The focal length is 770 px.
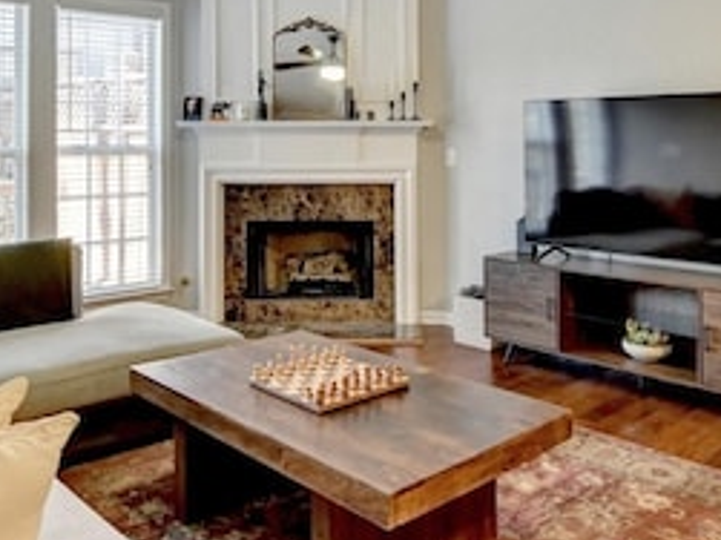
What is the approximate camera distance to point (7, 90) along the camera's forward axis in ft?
15.1

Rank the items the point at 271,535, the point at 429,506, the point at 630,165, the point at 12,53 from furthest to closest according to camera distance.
the point at 12,53
the point at 630,165
the point at 271,535
the point at 429,506

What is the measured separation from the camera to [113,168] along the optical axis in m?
5.10

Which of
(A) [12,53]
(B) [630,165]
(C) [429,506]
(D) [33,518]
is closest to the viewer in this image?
(D) [33,518]

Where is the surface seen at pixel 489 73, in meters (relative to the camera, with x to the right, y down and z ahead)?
(0.85, -1.29, 4.82)

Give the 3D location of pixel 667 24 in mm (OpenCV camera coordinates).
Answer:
(1651, -1314, 3852)

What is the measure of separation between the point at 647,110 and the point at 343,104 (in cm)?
205

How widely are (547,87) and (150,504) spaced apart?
3.06m

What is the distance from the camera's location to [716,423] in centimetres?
347

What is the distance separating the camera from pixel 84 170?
16.4 ft

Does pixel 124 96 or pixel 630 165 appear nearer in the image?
pixel 630 165

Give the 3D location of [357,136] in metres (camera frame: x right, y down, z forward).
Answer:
(-0.01, -0.90, 5.02)

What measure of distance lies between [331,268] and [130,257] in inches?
52.1

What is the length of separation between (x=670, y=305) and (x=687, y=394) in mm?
460

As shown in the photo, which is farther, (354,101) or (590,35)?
(354,101)

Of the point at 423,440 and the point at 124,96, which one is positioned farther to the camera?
the point at 124,96

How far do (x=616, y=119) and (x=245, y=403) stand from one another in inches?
96.9

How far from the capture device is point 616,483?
2923mm

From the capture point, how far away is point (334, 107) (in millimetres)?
5047

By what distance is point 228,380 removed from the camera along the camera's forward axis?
8.90ft

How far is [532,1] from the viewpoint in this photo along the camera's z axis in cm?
449

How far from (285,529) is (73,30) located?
345 cm

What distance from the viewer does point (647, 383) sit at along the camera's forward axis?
397cm
